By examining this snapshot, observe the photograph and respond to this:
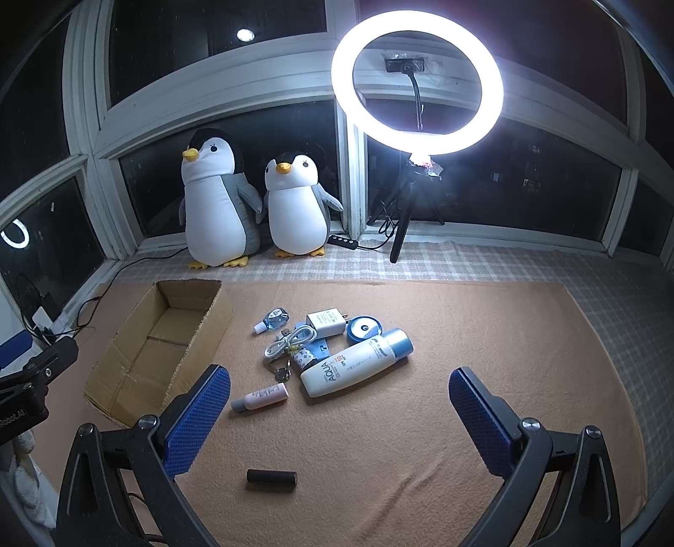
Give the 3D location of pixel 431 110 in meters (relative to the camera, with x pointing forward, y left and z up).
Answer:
(0.390, -0.179, 0.352)

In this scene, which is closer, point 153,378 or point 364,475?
point 364,475

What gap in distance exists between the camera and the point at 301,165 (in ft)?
1.424

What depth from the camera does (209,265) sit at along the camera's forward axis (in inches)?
20.82

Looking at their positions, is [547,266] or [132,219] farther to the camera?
[132,219]

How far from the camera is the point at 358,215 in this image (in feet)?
1.821

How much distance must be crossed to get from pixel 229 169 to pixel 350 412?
0.476m

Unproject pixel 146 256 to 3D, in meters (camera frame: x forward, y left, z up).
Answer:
(0.615, 0.570, 0.105)

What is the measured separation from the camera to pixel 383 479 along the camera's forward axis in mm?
217

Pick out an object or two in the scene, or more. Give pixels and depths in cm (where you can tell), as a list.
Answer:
- tripod (416, 83): 30.6 cm
- blue cap (399, 343): 32.0 cm
- empty cardboard box (122, 379): 29.6 cm
- white charger (327, 322): 35.8 cm
- coiled white cable (286, 342)
- round blue tin (364, 328): 36.4 cm

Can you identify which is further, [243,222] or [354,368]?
[243,222]

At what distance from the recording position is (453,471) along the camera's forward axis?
21.1 centimetres

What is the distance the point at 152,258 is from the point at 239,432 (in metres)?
0.598

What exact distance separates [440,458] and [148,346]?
468 mm

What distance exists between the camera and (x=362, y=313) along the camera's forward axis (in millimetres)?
403

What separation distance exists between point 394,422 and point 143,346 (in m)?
0.418

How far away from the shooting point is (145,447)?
0.165 ft

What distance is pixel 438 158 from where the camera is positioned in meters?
0.492
